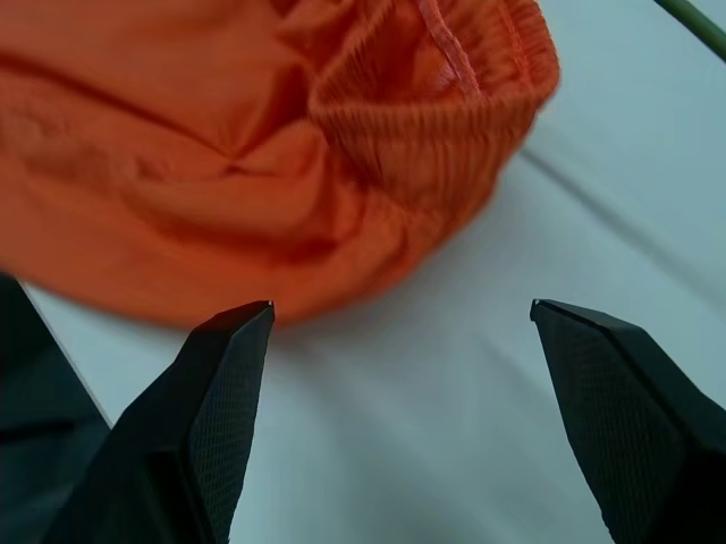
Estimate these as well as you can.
From the viewpoint of this photo, the spot at (58, 220) is 15.5cm away.
The spot at (398, 521) and the spot at (433, 523) sit about 1.2cm from each other.
In camera coordinates, the spot at (293, 184) has a depth of 15.2cm.
The distance of the spot at (58, 220) from the spot at (326, 133) is about 9.9cm.
Looking at the spot at (326, 133) and the spot at (242, 309), the one further back is the spot at (326, 133).
The spot at (398, 521) lies at roughly 14.3cm from the camera.
